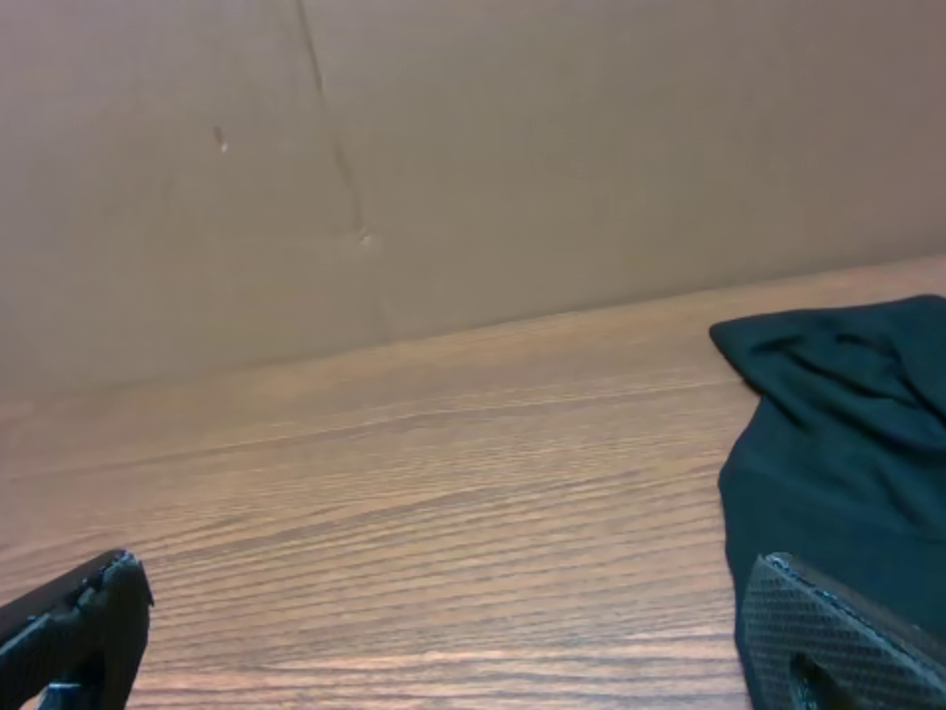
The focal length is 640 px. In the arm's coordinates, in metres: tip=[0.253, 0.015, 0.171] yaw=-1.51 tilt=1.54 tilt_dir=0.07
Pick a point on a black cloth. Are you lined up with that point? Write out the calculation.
Black cloth: pixel (899, 476)
Going straight down, the gripper lands: below the image
Gap right in the image ≈ 0.207 m
Gap up in the image ≈ 0.203 m
Image right, in the arm's axes = (cos(yaw), sin(yaw)) = (cos(-1.51), sin(-1.51)) = (0.061, -0.998)
Image up, in the arm's axes = (-sin(yaw), cos(yaw)) = (0.998, 0.061)
Move = gap right * image right + gap up * image up = 0.207 * (0.061, -0.998) + 0.203 * (0.998, 0.061) = (0.215, -0.194) m
Goal = tip + move = (0.253, 0.015) + (0.215, -0.194) = (0.468, -0.179) m
Distance to move = sqrt(0.215^2 + (-0.194)^2) = 0.290 m
Lined up (within 0.02 m)? 0.290 >= 0.02, so no
